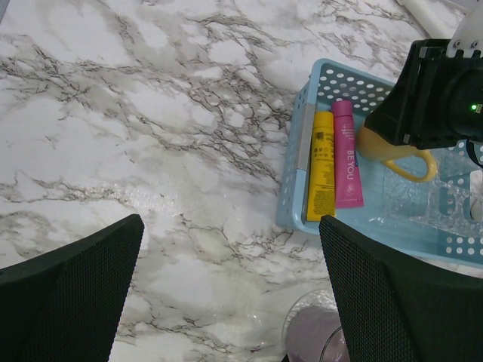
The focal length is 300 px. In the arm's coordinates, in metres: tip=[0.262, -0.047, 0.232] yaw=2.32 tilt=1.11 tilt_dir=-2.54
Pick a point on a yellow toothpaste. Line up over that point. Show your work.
Yellow toothpaste: at (321, 203)
Where the gripper would land: (186, 237)
Gap right in the picture: about 0.174 m
Gap up in the picture: about 0.047 m
Picture right, in the arm's axes = (cos(yaw), sin(yaw)) = (cos(2.32), sin(2.32)) = (-0.681, 0.732)
Picture up, in the arm's axes = (-sin(yaw), cos(yaw)) = (-0.732, -0.681)
Move = gap right * picture right + gap up * picture up = 0.174 * (-0.681, 0.732) + 0.047 * (-0.732, -0.681) = (-0.153, 0.095) m
Goal = tip + move = (0.262, -0.047) + (-0.153, 0.095) = (0.109, 0.048) m
Length of the move = sqrt((-0.153)^2 + 0.095^2) = 0.180 m
Lined up before moving (within 0.02 m)? 0.180 >= 0.02, so no
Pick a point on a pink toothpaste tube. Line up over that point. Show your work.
Pink toothpaste tube: at (348, 176)
Where the gripper would land: (186, 237)
Gap right in the picture: about 0.216 m
Gap up in the picture: about 0.084 m
Picture right, in the arm's axes = (cos(yaw), sin(yaw)) = (cos(2.32), sin(2.32)) = (-0.681, 0.732)
Picture up, in the arm's axes = (-sin(yaw), cos(yaw)) = (-0.732, -0.681)
Move = gap right * picture right + gap up * picture up = 0.216 * (-0.681, 0.732) + 0.084 * (-0.732, -0.681) = (-0.209, 0.101) m
Goal = tip + move = (0.262, -0.047) + (-0.209, 0.101) = (0.053, 0.054) m
Length of the move = sqrt((-0.209)^2 + 0.101^2) = 0.232 m
Lined up before moving (within 0.02 m)? 0.232 >= 0.02, so no
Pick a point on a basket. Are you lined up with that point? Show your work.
Basket: at (418, 235)
Where the gripper would land: (186, 237)
Gap right in the picture: about 0.349 m
Gap up in the picture: about 0.006 m
Picture right, in the arm's axes = (cos(yaw), sin(yaw)) = (cos(2.32), sin(2.32)) = (-0.681, 0.732)
Picture up, in the arm's axes = (-sin(yaw), cos(yaw)) = (-0.732, -0.681)
Move = gap right * picture right + gap up * picture up = 0.349 * (-0.681, 0.732) + 0.006 * (-0.732, -0.681) = (-0.242, 0.251) m
Goal = tip + move = (0.262, -0.047) + (-0.242, 0.251) = (0.020, 0.204) m
Length of the move = sqrt((-0.242)^2 + 0.251^2) = 0.349 m
Lined up (within 0.02 m)? 0.349 >= 0.02, so no
